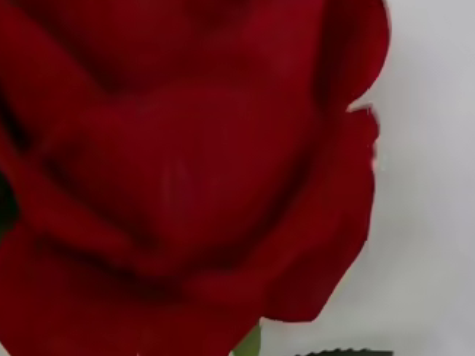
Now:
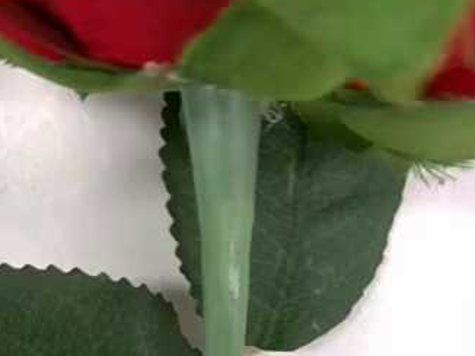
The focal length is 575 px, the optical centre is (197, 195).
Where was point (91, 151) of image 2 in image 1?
out of view
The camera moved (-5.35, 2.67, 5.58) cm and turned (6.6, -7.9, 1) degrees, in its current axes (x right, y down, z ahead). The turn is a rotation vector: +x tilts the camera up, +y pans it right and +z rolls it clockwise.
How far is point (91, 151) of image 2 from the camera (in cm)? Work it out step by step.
Same point in image 1: out of view, so can't triangulate
Depth by eye ≈ 10.0 cm
